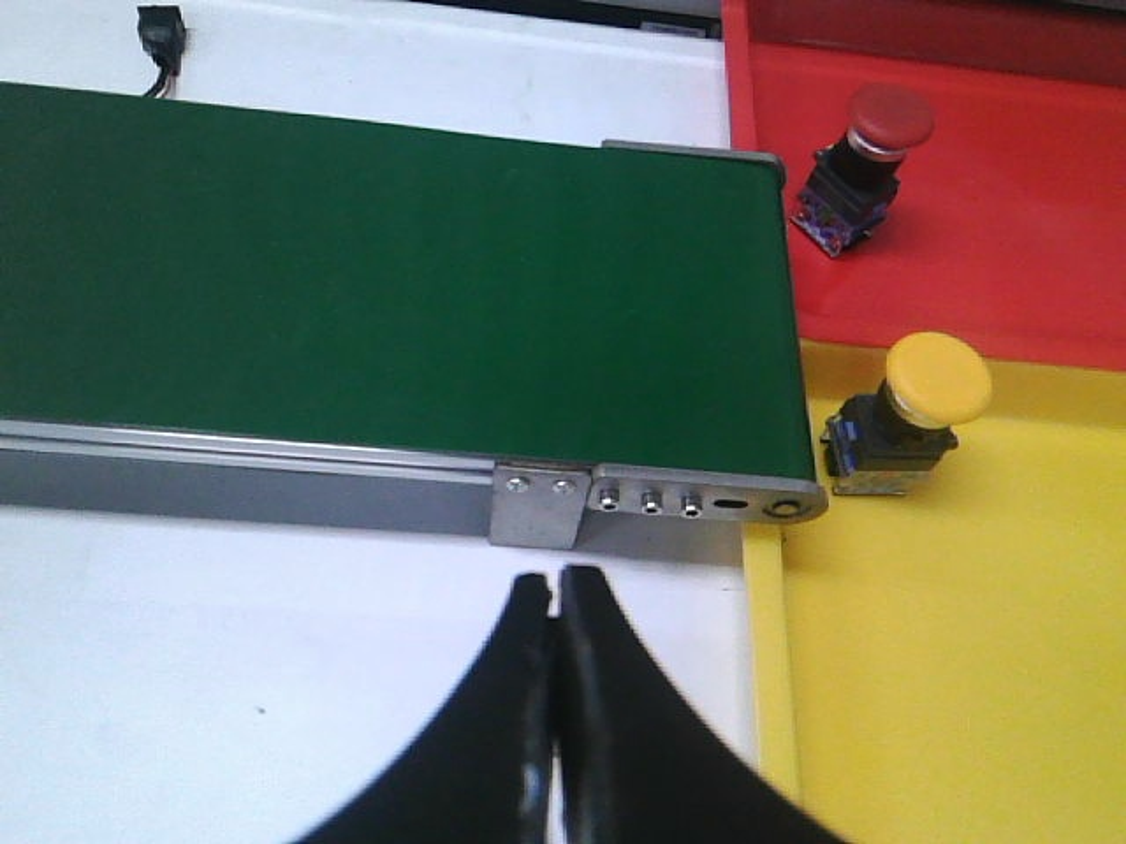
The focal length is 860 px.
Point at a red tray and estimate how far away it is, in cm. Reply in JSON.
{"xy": [994, 250], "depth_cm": 44.8}
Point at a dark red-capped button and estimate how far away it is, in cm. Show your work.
Position in the image: (889, 115)
Edges: (850, 107), (932, 127)
Span in pixels = sqrt((932 - 850)^2 + (127 - 107)^2) = 84 px
True span: about 3.5 cm
Distance = focal length * true span / span in pixels = 860 * 3.5 / 84 = 35.8 cm
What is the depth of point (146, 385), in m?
0.28
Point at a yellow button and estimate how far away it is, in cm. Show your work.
Position in the image: (940, 382)
Edges: (887, 380), (991, 380)
Span in pixels = 991 - 887 = 104 px
True span: about 3.7 cm
Distance = focal length * true span / span in pixels = 860 * 3.7 / 104 = 30.6 cm
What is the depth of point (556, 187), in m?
0.35
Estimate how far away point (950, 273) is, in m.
0.44
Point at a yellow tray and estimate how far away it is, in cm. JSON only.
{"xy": [940, 628], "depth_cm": 33.9}
